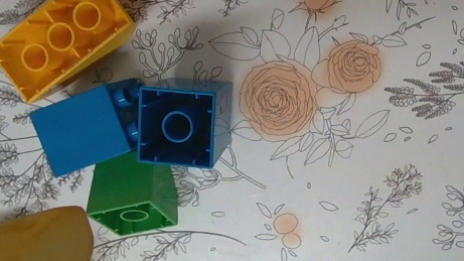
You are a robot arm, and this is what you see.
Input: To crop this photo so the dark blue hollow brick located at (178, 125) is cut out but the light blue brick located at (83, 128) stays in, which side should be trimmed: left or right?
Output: right
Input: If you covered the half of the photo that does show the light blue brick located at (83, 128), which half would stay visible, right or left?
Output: right
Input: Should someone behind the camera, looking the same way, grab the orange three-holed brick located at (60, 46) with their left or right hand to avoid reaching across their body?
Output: left
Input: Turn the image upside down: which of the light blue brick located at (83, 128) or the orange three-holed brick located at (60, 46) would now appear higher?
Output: the light blue brick
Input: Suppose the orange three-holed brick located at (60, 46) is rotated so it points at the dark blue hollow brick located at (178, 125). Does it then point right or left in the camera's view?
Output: right
